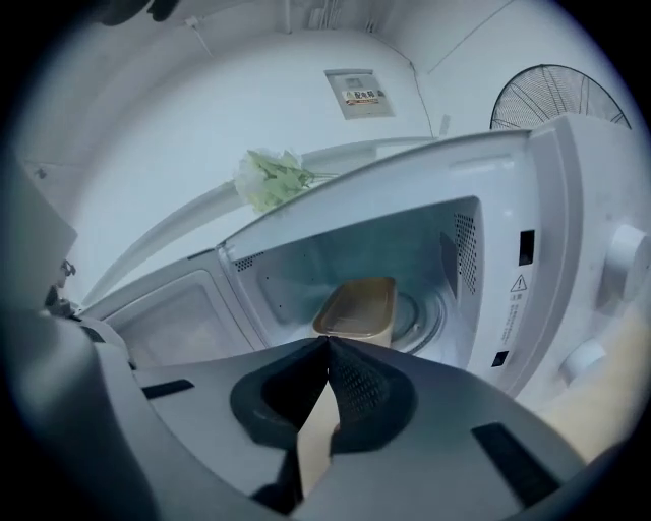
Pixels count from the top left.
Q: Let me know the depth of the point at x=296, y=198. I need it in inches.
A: 5
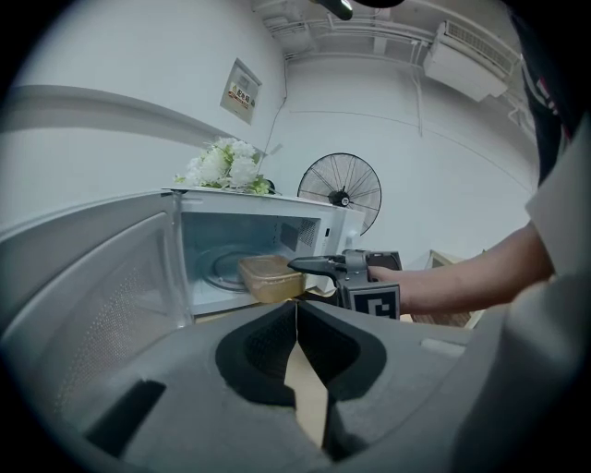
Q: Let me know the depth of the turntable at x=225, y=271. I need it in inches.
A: 14
